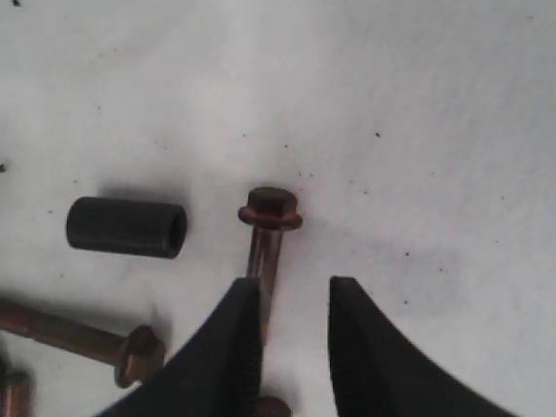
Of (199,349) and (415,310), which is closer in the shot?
(199,349)

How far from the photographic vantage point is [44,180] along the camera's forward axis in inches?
6.81

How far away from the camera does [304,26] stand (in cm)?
15.1

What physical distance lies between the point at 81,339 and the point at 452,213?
132 mm

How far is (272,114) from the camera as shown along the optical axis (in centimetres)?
15.7

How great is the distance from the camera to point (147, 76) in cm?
16.1

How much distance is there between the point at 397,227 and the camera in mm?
157

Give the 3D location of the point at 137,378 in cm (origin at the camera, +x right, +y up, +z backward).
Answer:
(-4.6, -5.6, -16.4)

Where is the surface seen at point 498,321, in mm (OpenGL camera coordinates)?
(71, -37, -157)

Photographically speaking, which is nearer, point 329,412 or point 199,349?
point 199,349

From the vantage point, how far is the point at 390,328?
0.091 m

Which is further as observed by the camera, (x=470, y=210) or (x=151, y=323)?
(x=151, y=323)

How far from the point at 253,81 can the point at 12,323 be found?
12.0 centimetres

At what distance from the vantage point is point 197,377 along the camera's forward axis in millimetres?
76

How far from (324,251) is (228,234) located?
0.034 m

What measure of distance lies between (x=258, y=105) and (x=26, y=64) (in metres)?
0.082

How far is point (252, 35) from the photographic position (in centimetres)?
15.4
